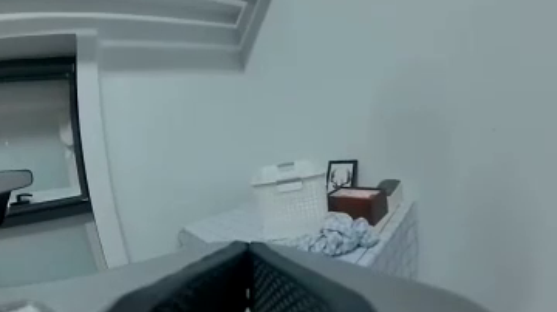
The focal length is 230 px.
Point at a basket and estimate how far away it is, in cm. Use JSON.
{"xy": [290, 192], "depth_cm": 75.4}
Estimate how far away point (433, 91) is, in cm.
72.4
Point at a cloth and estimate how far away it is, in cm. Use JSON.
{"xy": [342, 234], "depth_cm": 61.3}
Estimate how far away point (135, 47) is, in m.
1.274
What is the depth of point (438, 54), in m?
0.690
